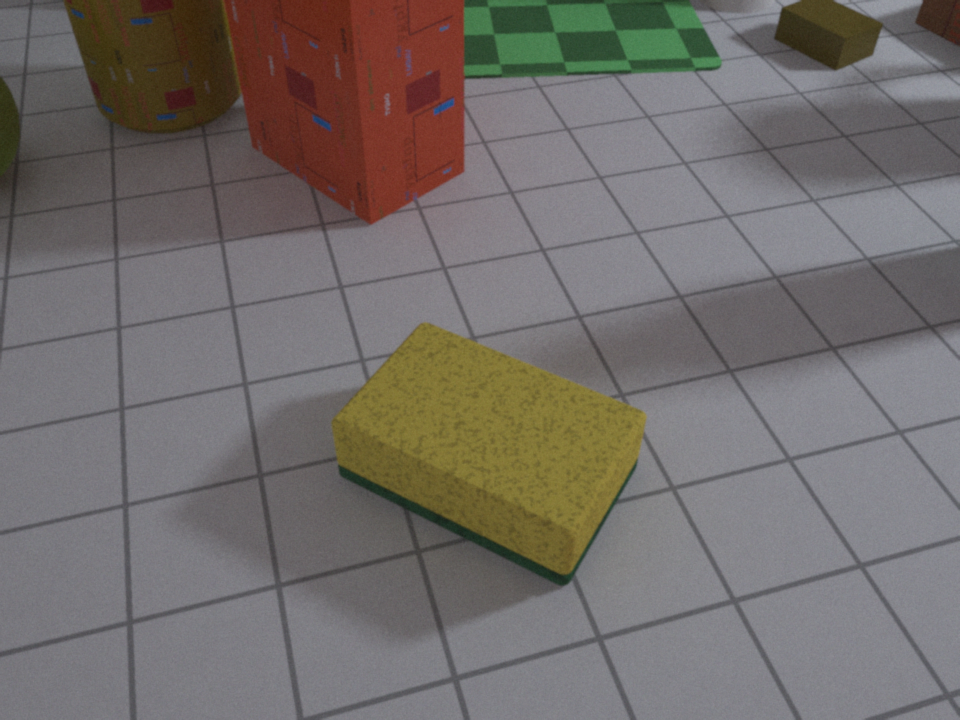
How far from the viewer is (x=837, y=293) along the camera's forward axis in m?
0.412

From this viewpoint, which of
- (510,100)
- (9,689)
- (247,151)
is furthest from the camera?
(510,100)

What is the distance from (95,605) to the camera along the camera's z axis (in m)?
0.301

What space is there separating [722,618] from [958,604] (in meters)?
0.079

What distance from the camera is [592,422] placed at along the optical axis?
1.040 feet

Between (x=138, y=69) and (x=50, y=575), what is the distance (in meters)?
0.269

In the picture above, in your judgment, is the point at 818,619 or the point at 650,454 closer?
the point at 818,619

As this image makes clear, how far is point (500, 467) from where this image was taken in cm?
30.3

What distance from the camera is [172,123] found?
48.9 cm

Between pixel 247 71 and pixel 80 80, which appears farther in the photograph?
pixel 80 80

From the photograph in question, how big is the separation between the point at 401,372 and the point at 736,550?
13.2 centimetres

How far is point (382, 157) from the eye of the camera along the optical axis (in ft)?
1.391

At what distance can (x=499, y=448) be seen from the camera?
1.013 feet

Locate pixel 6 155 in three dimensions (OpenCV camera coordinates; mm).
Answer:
(-225, -97, 441)

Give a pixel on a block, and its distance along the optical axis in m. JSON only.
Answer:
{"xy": [828, 32], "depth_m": 0.546}

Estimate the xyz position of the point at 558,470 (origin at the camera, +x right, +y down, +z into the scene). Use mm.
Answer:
(26, 36, 303)

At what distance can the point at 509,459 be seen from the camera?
0.306 meters

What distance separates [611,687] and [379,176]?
251 millimetres
